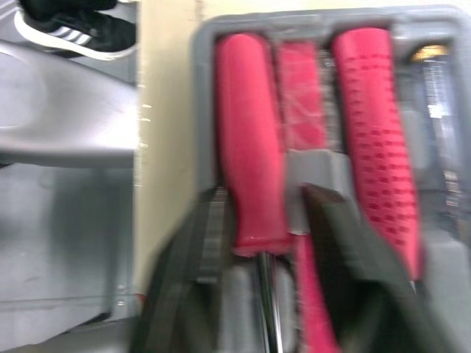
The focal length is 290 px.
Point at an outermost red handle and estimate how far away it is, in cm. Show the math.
Location: (249, 146)
Edges: (243, 33), (259, 252)
Span in pixels = √((259 - 243)² + (252 - 33)²) = 220 px
True span ≈ 8.1 cm
Distance from the camera = focal length × true span / span in pixels = 290 × 8.1 / 220 = 10.7 cm
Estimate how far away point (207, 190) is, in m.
0.098
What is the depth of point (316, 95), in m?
0.110
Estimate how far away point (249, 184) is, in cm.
9.8
